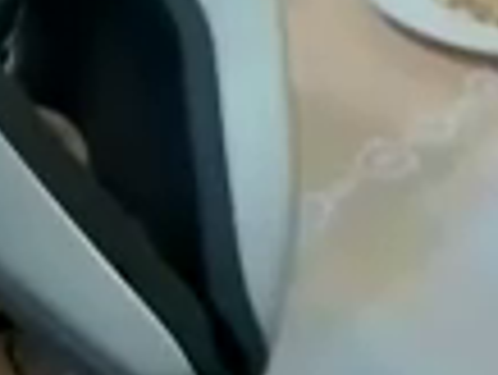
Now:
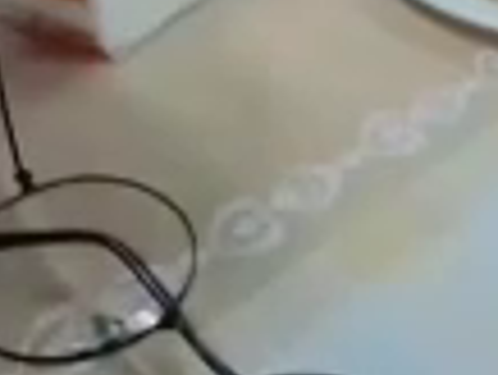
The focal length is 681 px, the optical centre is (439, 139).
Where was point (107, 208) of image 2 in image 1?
hidden
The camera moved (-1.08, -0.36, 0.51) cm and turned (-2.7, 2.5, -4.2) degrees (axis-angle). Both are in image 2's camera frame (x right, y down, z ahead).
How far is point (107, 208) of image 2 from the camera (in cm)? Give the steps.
In image 1: hidden, so can't triangulate
Depth ≈ 16.6 cm
